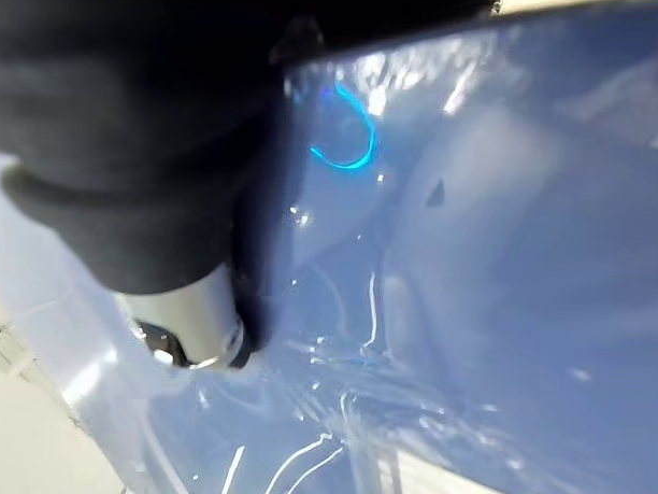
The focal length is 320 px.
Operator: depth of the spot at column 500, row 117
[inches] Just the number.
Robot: 3.5
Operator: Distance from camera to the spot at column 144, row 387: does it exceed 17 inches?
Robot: No
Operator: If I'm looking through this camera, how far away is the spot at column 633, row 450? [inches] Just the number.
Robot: 4.3
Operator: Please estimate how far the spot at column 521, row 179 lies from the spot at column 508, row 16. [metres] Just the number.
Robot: 0.042
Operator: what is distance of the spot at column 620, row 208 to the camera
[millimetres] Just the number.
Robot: 85
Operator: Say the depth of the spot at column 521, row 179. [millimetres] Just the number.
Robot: 91
